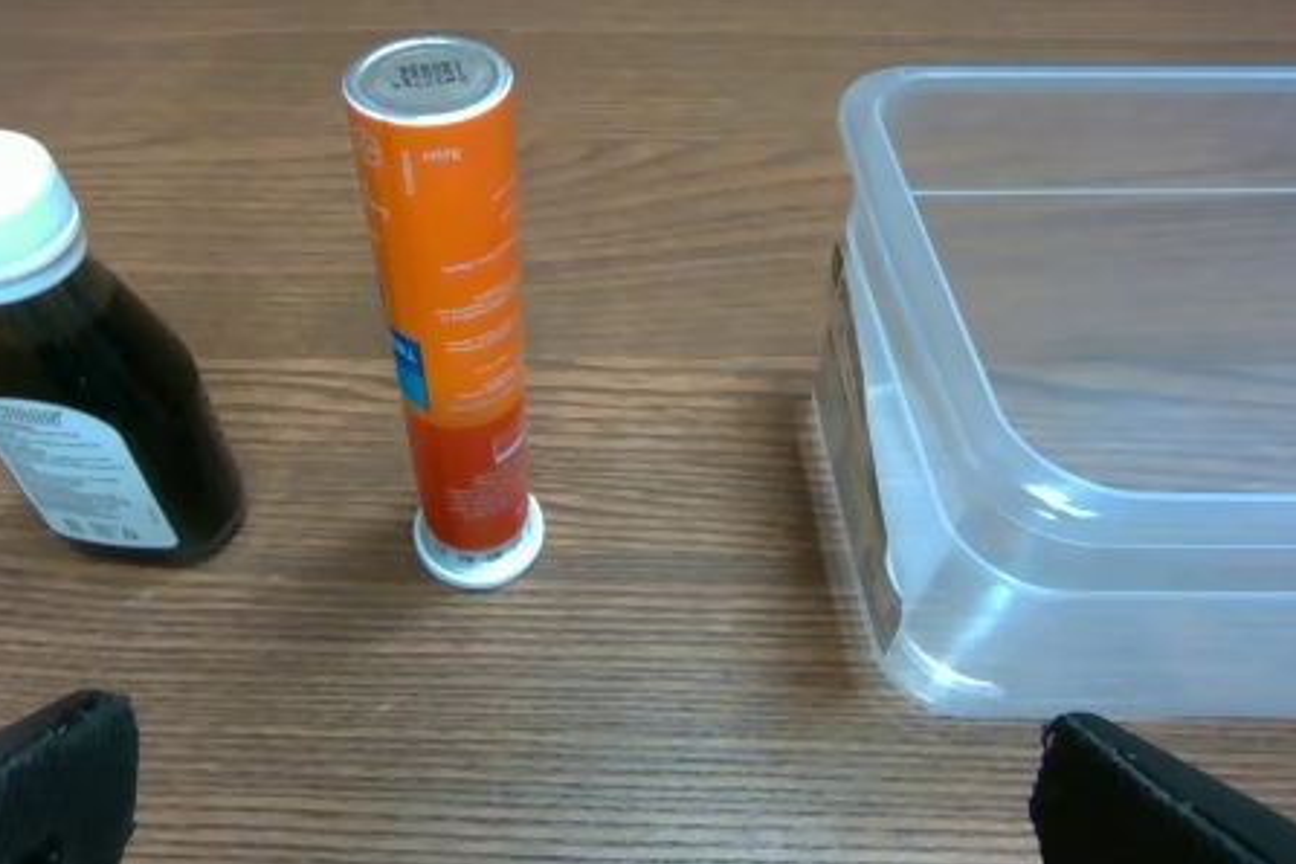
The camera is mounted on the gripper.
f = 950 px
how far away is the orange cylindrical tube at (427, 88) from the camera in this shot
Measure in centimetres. 14.9 centimetres
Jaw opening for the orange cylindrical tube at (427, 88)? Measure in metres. 0.025 metres
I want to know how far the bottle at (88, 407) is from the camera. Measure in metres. 0.200 metres
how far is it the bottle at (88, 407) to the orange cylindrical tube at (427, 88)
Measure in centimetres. 10.8 centimetres
